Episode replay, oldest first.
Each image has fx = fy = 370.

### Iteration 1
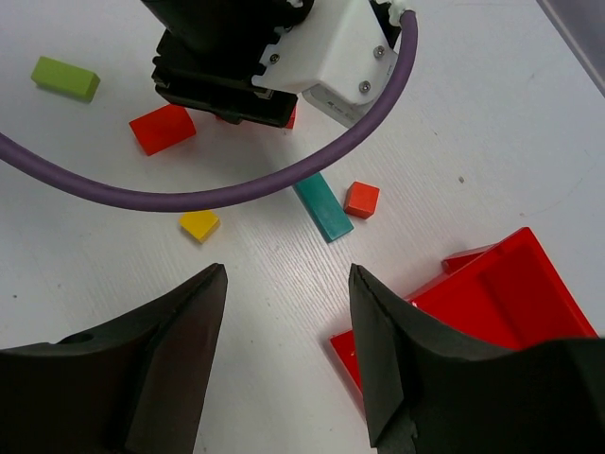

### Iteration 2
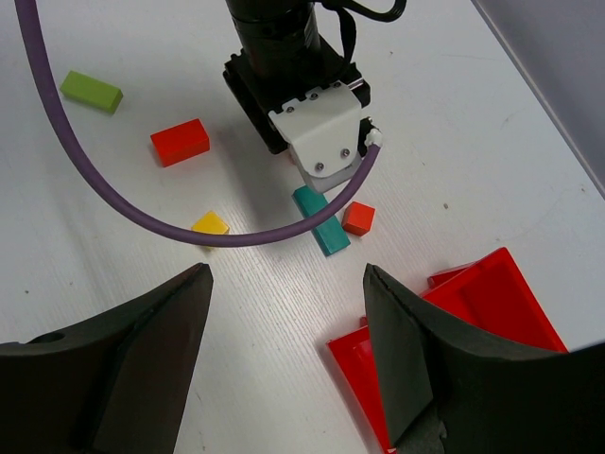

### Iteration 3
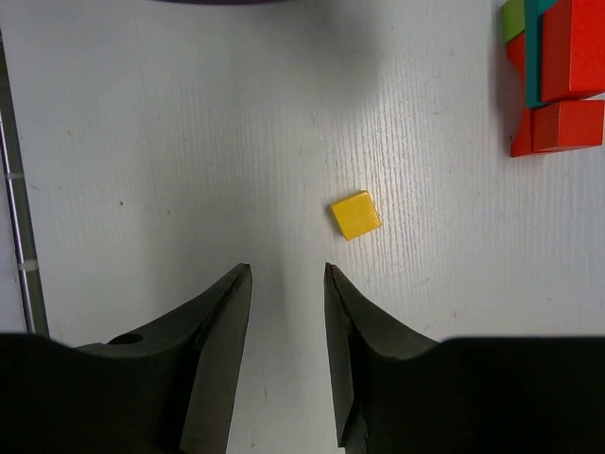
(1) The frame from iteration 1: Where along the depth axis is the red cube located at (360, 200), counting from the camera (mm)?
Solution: 335 millimetres or so.
